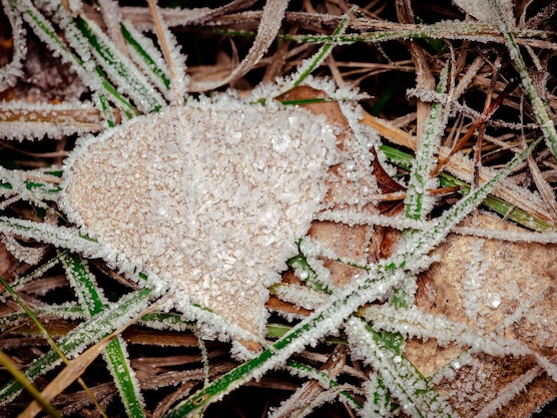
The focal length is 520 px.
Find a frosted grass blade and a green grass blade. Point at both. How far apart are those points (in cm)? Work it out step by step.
Frosted grass blade: at (423, 33), depth ≈ 9.0 cm
Green grass blade: at (466, 188), depth ≈ 9.0 cm
Offset in the image plane ≈ 2.8 cm
Depth offset = 9.0 − 9.0 = 0.0 cm
Distance = √(offset in the image plane² + depth offset²) = √(2.8² + 0.0²) = 2.8 cm
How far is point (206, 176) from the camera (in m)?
0.088
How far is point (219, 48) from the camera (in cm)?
11.1
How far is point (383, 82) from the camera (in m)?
0.105
